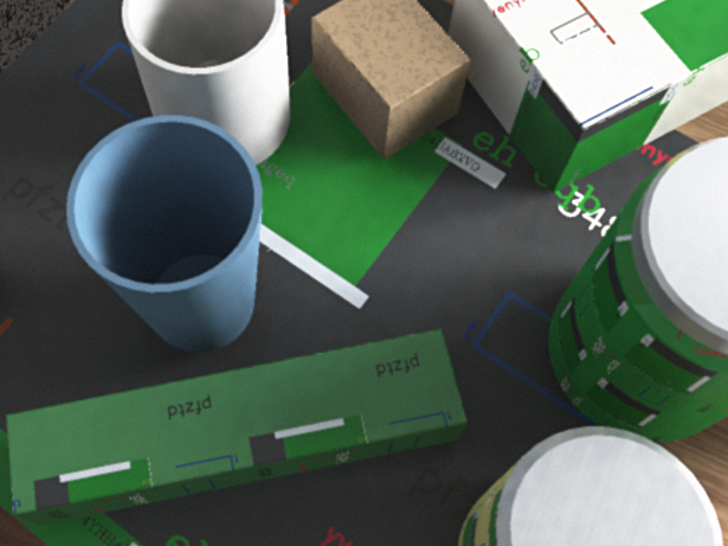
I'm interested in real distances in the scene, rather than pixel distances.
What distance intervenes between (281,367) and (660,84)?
215 mm

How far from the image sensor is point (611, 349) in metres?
0.373

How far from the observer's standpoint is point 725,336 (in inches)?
12.44

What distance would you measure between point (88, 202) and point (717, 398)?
25.1 cm

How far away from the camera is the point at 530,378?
45.0 centimetres

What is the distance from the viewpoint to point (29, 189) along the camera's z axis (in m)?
0.476

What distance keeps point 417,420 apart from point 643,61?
0.196 metres

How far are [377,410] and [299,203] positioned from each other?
5.02 inches

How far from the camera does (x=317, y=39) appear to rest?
1.547 feet

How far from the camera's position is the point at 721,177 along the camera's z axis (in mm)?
336

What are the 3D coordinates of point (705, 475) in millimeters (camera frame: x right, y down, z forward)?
(152, 91, 437)

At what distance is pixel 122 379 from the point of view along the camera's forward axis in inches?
17.38

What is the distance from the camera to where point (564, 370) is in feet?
1.412

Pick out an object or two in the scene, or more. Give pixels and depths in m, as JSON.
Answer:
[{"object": "mug", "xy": [211, 28], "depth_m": 0.479}, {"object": "jar", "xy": [706, 289], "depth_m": 0.320}, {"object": "box", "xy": [388, 64], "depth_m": 0.451}]

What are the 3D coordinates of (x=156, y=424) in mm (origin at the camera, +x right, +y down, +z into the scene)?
(-89, 65, 396)
